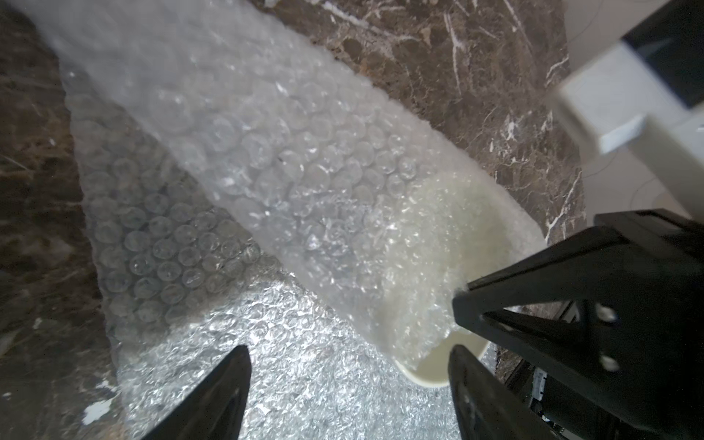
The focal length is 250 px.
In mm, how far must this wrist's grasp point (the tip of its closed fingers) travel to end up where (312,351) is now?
79

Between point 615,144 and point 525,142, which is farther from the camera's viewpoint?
point 525,142

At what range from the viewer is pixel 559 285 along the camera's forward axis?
0.107 meters

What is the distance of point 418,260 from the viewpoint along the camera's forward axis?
0.137 m

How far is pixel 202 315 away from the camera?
131 millimetres

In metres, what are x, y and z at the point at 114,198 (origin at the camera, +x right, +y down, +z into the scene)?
(-0.107, -0.009, 0.113)

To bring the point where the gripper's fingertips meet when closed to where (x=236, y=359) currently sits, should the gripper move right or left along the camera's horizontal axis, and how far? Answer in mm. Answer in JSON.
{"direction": "left", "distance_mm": 38}

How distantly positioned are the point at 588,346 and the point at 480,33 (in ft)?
0.923

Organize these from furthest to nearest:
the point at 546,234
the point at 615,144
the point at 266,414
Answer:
the point at 546,234, the point at 266,414, the point at 615,144

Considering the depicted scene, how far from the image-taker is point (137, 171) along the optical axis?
11.7cm

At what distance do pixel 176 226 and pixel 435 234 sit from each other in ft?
0.456

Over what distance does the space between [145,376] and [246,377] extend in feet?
0.219

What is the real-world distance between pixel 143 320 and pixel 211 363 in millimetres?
40

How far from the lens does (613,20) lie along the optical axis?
37.4cm

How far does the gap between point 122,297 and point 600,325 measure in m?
0.212

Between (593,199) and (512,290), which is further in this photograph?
(593,199)

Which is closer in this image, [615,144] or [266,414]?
[615,144]

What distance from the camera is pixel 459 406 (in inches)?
3.46

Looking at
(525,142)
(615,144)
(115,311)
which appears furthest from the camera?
(525,142)

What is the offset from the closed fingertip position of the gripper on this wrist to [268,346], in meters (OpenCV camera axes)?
(-0.048, 0.021, 0.054)

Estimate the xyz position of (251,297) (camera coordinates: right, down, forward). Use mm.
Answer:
(-56, 42, 143)

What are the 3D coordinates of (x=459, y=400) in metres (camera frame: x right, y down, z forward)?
(0.040, 0.060, 0.088)

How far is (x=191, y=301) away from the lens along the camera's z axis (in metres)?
0.129

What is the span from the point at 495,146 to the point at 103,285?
0.337m

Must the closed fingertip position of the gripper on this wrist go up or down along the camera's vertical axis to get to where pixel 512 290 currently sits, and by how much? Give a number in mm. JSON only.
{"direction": "up", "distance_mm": 18}

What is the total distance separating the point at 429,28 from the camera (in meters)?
0.220

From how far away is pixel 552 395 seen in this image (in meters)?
0.291
